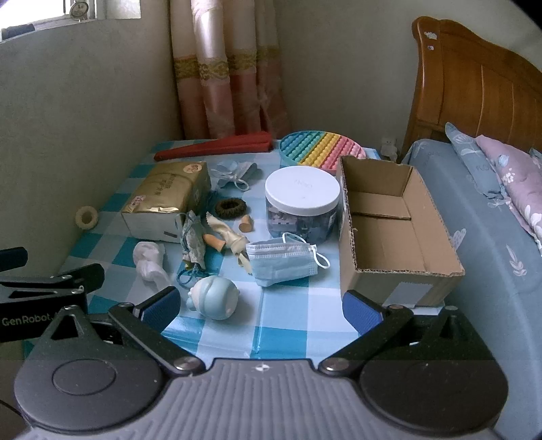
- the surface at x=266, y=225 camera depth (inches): 14.7
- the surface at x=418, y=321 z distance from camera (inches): 3.1
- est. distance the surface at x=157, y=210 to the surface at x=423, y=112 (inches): 44.2
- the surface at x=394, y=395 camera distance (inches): 1.6
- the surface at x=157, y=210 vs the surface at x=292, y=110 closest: surface at x=157, y=210
